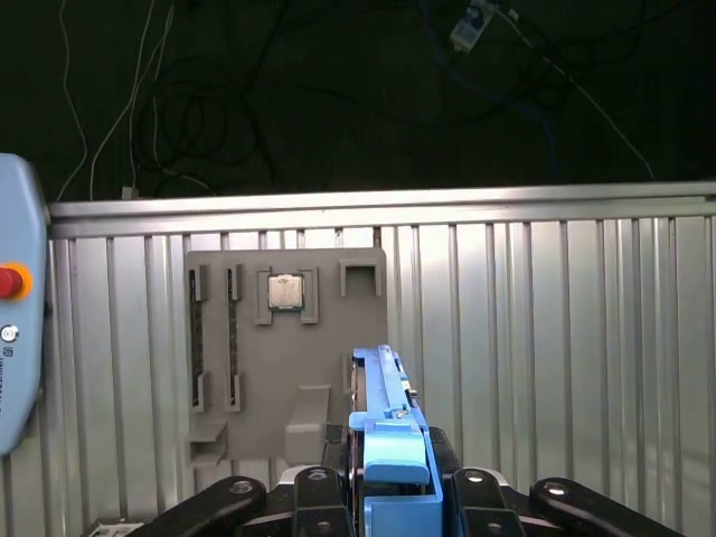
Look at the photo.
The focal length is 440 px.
Estimate the distance that separates point (600, 31) and point (655, 265). Measure in cm. Roughly is fine. -> 116
Can you tell how far point (537, 408) is from the camera? Measure in cm. Roughly is fine. -> 47
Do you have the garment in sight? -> No
What's the distance from my viewpoint to the processor chip? Measure in cm. Roughly is fine. Write "missing" for anything that's not in the picture. -> 44
The ribbed metal table at (559, 336) closer than 29 centimetres to the lens? Write "missing" for anything that's not in the picture. -> No
Where in the image do you see the grey fixture plate, and how far from the camera (in cm)? Write "missing" for anything that's not in the picture. -> (285, 369), 46 centimetres
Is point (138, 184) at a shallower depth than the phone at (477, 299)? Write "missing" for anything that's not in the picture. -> missing
